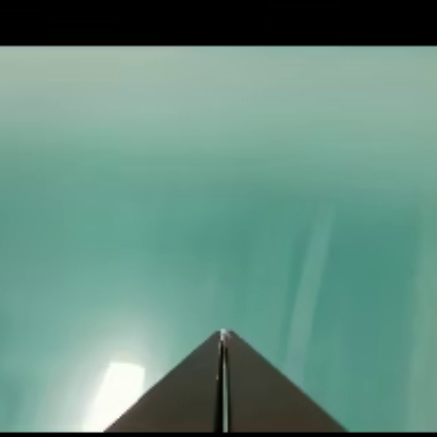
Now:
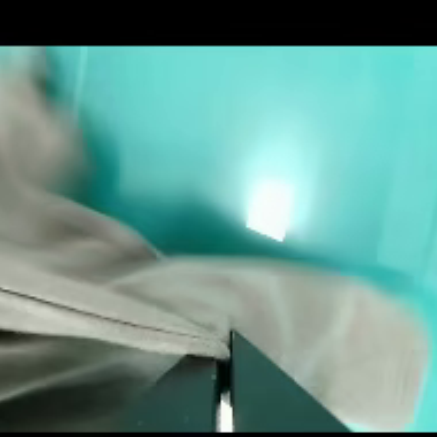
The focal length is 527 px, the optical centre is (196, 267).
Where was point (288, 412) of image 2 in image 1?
on the gripper
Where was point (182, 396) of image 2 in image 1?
on the gripper
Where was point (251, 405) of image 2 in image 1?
on the gripper
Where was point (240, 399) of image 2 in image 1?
on the gripper
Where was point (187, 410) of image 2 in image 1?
on the gripper
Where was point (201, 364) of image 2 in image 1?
on the gripper
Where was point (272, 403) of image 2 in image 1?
on the gripper
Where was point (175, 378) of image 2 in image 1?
on the gripper
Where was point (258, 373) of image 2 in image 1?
on the gripper
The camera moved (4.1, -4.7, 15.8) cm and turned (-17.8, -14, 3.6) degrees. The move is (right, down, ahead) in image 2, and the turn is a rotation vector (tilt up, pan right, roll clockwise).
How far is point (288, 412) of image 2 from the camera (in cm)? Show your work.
Match in image 1: it moves with the camera, so can't triangulate
Estimated depth ≈ 11.0 cm
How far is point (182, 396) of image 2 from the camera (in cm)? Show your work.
Match in image 1: it moves with the camera, so can't triangulate
Estimated depth ≈ 11.9 cm
